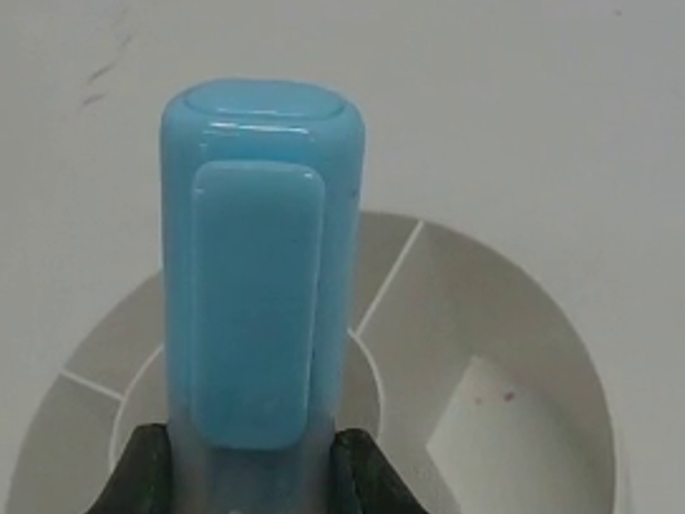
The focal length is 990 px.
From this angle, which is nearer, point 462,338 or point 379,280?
point 379,280

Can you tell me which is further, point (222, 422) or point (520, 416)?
point (520, 416)

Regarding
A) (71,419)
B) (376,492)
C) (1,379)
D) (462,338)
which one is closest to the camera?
(376,492)

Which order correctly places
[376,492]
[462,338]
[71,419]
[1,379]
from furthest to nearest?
[1,379] → [462,338] → [71,419] → [376,492]

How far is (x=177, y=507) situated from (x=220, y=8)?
1.235ft

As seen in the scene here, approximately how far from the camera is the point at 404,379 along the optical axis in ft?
0.89

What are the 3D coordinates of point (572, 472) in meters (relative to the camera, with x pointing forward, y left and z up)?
(0.282, -0.065, -0.061)

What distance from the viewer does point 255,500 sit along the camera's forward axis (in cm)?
13.2

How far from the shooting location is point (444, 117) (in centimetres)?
39.5

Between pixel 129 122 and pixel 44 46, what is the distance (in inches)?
3.56

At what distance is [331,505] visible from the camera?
0.14m

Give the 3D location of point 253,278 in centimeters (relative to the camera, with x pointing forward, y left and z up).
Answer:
(11.5, 1.0, -0.3)

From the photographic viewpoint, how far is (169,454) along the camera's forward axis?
0.432 feet

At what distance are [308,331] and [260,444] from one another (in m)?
0.02

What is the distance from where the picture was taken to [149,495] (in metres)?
0.11

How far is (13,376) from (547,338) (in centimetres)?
23.1

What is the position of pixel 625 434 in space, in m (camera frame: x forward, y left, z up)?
(0.301, -0.085, -0.054)

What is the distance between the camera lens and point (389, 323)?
0.824ft

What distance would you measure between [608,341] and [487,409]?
0.05 meters

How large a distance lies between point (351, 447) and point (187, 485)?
0.02m

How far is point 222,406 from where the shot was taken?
124 millimetres

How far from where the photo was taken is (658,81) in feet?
1.23

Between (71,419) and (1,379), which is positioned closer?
(71,419)
